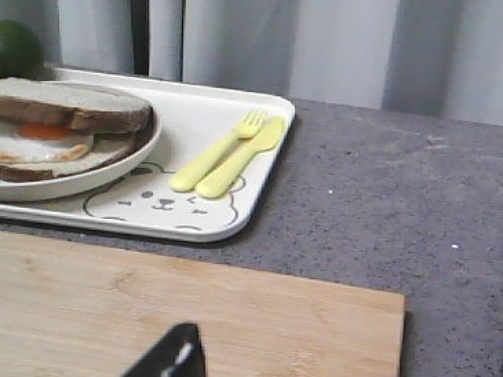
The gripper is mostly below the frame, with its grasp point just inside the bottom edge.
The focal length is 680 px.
Report the depth value at the white tray at [138, 205]. (Unit: inches)
=> 20.5 inches
is the white tray at [138, 205] on the gripper's right side
=> no
